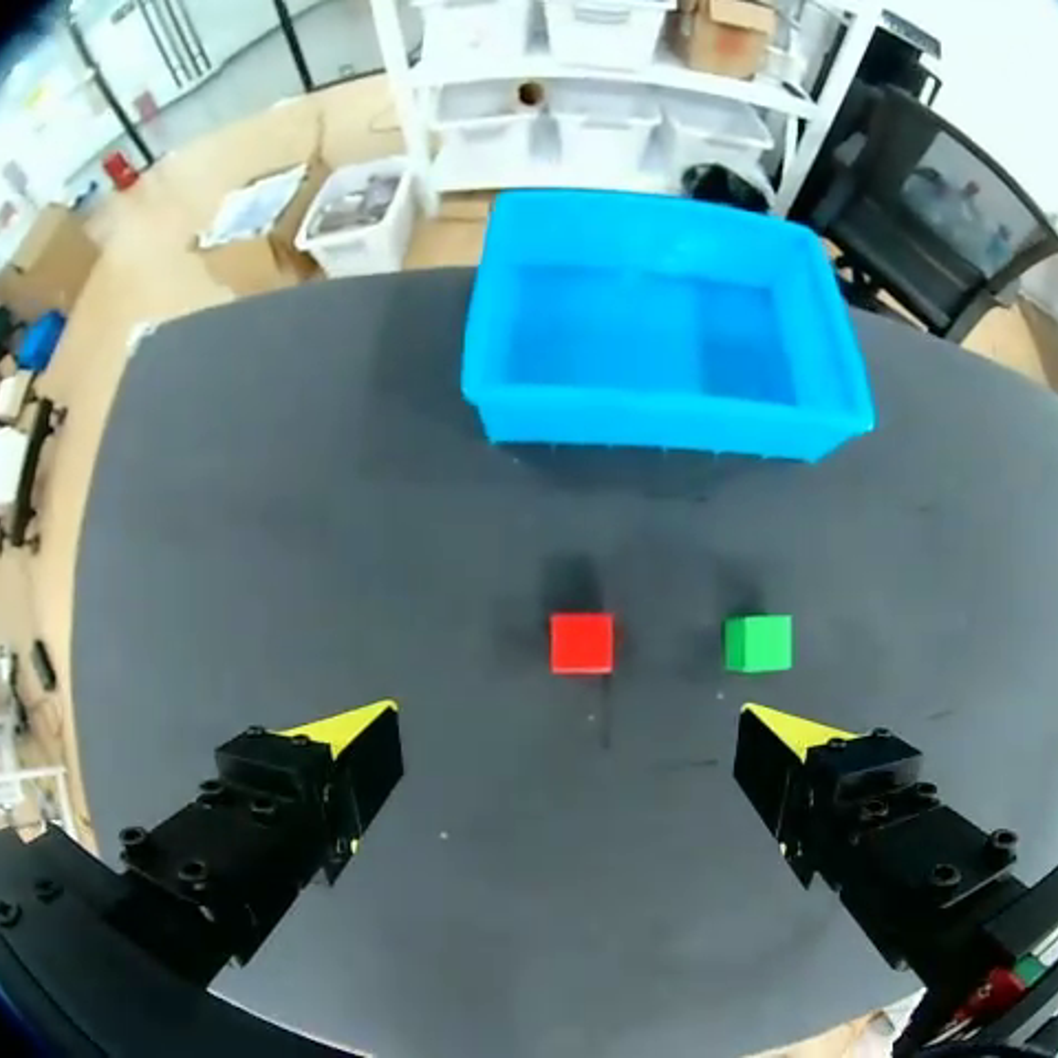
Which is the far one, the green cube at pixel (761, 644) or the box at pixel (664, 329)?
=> box
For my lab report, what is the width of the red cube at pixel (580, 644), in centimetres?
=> 3.2
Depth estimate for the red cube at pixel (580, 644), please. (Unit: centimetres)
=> 23.1
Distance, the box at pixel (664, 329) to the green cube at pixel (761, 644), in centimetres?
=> 21.9
